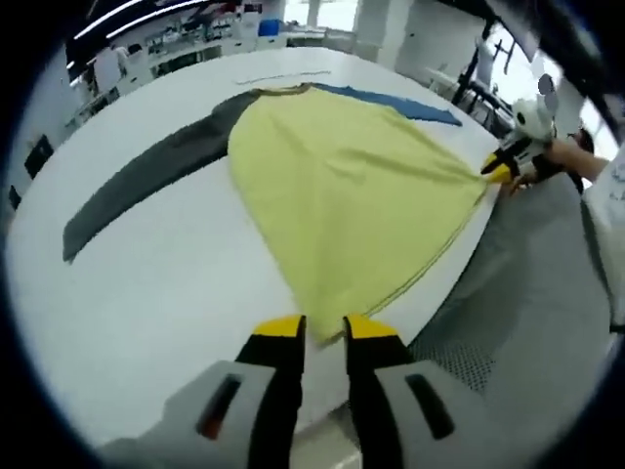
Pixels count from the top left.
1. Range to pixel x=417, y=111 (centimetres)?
41.1cm
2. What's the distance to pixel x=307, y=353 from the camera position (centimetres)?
13.1cm
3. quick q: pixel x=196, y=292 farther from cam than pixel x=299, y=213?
No
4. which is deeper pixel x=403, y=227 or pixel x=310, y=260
Pixel x=403, y=227
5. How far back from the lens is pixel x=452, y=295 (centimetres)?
17.1cm
